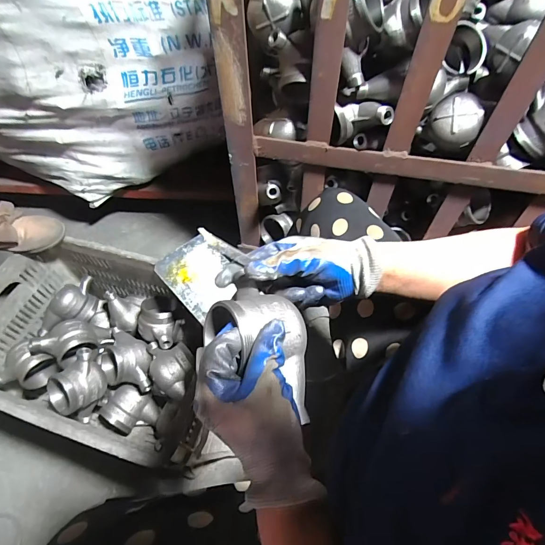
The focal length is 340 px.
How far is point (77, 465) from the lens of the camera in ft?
2.278

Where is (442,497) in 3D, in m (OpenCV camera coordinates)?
(0.086, 0.113, 0.172)

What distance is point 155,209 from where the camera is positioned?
3.543 ft

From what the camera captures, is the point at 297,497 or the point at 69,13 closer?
the point at 297,497

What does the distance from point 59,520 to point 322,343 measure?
2.145 feet

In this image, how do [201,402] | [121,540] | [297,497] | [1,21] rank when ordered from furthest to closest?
[1,21], [121,540], [201,402], [297,497]

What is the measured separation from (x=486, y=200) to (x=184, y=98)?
0.703 m

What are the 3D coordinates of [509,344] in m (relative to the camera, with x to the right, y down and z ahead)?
(0.146, 0.044, 0.210)

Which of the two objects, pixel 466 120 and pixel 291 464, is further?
pixel 466 120

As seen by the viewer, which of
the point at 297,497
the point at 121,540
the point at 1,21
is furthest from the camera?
the point at 1,21

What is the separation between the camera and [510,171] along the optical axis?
539 millimetres

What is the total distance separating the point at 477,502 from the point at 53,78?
0.889 metres

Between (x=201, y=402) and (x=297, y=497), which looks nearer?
(x=297, y=497)

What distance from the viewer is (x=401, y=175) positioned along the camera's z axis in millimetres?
584

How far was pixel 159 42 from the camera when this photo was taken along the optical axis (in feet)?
2.293

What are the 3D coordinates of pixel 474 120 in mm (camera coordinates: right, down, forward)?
(300, -226, 504)

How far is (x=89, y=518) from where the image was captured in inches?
13.94

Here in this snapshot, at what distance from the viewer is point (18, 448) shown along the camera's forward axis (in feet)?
2.357

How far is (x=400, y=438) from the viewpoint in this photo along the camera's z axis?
0.713 ft

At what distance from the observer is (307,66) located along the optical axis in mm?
514

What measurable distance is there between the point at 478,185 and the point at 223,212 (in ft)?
2.225

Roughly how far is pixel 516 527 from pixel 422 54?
1.641 ft

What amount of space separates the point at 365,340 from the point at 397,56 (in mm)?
418
